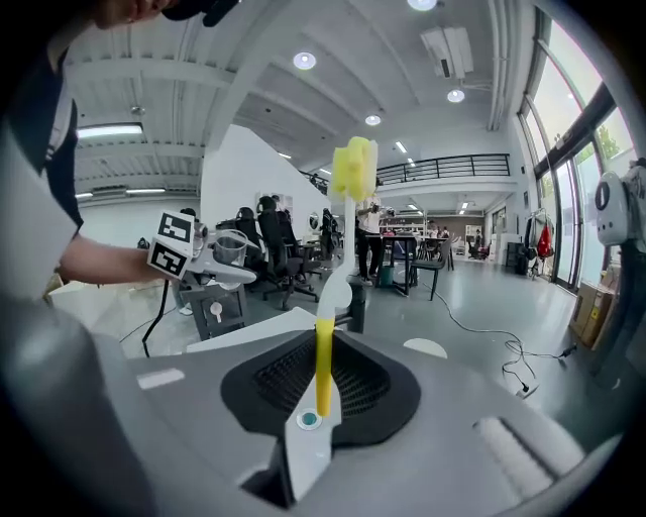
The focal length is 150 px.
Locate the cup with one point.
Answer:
(231, 246)

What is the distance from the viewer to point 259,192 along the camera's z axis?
3343 millimetres

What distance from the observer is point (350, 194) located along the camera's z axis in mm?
132

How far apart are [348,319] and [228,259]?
0.856 ft

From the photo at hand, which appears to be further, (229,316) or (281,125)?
(281,125)

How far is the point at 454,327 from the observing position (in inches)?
39.28

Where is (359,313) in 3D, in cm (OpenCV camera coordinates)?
(7.2, 12.1, 30.4)

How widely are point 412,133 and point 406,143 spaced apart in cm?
45.8

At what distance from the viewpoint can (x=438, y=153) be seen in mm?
3958

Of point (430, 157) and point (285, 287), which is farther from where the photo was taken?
point (430, 157)

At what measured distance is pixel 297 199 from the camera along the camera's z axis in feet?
13.897

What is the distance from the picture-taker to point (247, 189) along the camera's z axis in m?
3.117

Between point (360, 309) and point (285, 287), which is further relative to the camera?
point (285, 287)

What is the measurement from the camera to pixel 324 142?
669.0 cm

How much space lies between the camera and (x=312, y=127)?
560.3 centimetres

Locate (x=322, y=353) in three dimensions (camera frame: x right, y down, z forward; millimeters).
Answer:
(-2, 73, 102)

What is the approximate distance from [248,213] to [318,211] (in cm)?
346.4

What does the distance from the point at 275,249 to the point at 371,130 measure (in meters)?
6.876
